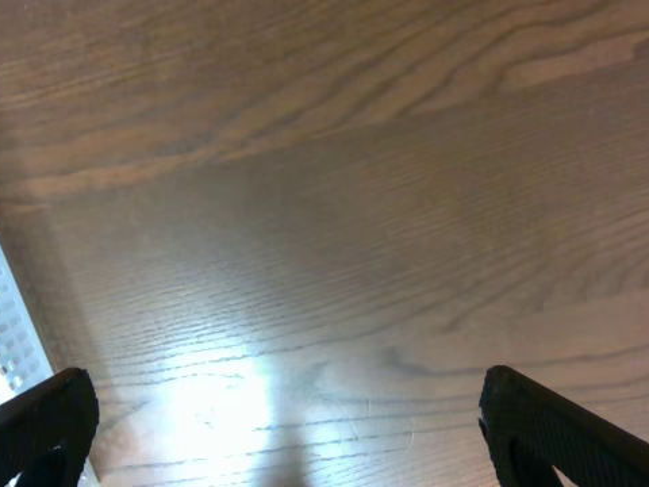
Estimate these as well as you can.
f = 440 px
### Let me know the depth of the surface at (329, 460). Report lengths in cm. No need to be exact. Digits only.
39

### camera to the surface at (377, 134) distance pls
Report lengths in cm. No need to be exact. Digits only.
34

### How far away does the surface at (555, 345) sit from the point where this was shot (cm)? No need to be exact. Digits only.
38

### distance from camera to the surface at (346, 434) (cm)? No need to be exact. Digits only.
38

